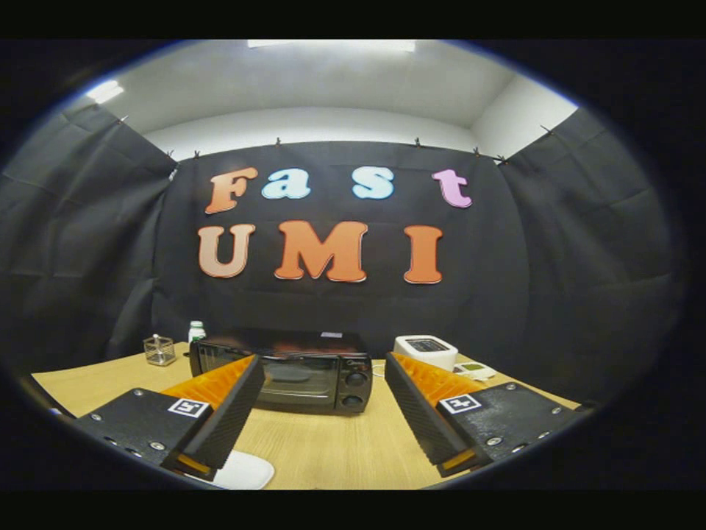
Tell me if the green cap at (196, 330) is farther away than the spot at (263, 439).

yes

Which one is farther, camera-wise: the spot at (268, 146) or the wooden table at (324, 442)?

spot at (268, 146)

Depth reading at the spot at (223, 292)? Measure in cm. Digits only.

87.6

please estimate depth for the black toaster oven at (287, 372)
Measure in cm. Digits only.

36.8

